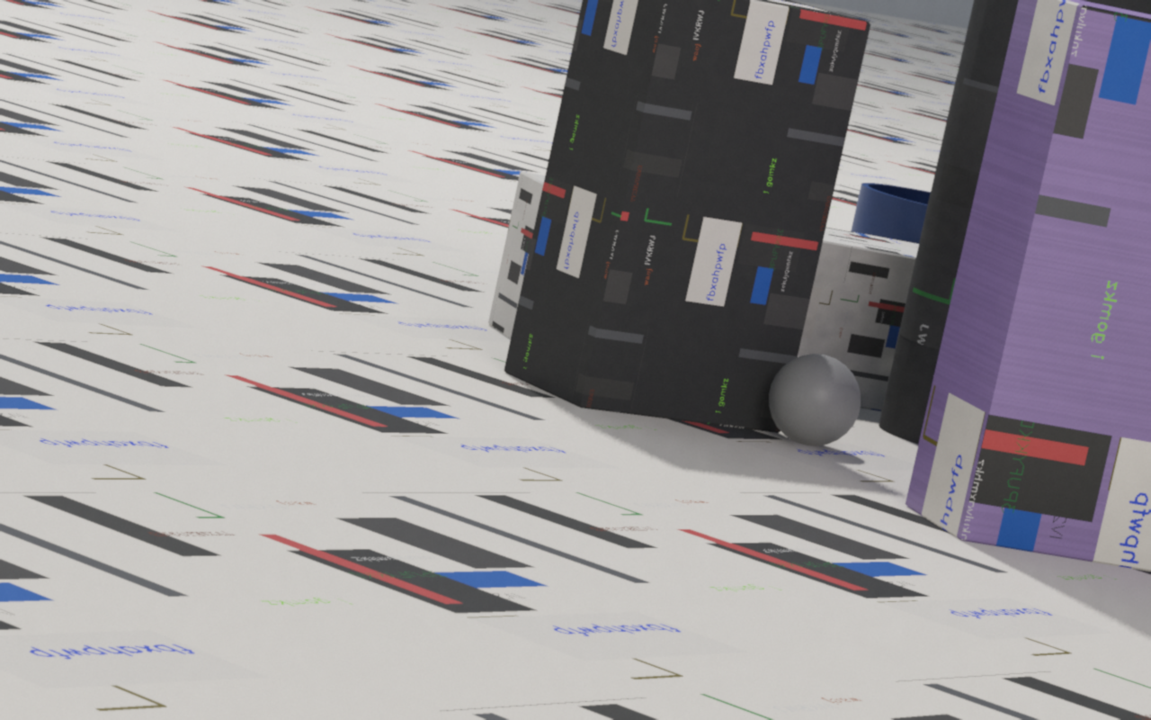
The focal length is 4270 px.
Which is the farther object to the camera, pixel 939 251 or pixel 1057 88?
pixel 939 251

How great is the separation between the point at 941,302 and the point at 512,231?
19.7 centimetres

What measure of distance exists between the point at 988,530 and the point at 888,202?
406 millimetres

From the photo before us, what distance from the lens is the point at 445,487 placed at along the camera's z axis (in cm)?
140.5

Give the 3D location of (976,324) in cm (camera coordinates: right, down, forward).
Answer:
(14.5, -1.3, 154.3)

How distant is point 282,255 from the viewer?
1.934 m

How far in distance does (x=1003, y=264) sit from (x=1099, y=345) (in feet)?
0.146

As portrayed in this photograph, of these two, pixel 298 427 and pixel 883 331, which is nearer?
pixel 298 427

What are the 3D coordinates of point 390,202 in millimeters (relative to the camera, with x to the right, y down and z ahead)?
(-98, -84, 2263)

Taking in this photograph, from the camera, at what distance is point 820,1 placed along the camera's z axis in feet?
20.978

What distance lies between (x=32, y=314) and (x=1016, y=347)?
0.366 metres

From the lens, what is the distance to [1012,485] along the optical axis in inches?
60.09

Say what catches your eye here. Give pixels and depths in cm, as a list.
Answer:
- ball [815,400]: 166.4 cm

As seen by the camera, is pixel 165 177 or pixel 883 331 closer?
pixel 883 331

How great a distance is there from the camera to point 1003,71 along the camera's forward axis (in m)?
1.557

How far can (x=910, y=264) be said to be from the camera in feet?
5.988

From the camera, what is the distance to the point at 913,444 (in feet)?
5.753

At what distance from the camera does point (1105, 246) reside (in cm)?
151.9
